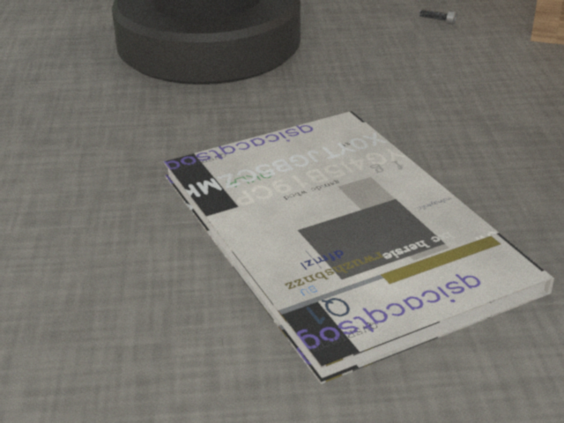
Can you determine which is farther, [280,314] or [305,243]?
[305,243]

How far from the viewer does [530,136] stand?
509 millimetres

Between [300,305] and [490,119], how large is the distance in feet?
0.693

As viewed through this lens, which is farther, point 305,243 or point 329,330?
point 305,243

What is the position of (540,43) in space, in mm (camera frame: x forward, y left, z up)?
(611, -179, 116)

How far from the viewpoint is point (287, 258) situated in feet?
1.320

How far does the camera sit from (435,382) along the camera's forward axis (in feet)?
1.155

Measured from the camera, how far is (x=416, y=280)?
389mm

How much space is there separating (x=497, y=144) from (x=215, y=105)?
0.171 metres

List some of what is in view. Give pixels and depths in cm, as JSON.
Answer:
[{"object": "book", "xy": [351, 242], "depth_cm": 41.2}]

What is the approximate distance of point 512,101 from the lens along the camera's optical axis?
54.3 centimetres

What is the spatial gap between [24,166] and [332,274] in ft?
0.650

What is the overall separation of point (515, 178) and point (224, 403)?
0.216 metres

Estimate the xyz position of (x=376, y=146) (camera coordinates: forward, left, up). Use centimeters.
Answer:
(48.2, -5.2, 3.5)

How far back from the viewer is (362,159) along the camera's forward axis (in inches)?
18.57

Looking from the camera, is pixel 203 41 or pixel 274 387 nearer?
pixel 274 387

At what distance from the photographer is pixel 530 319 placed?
0.382 m

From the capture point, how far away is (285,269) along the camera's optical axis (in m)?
0.396
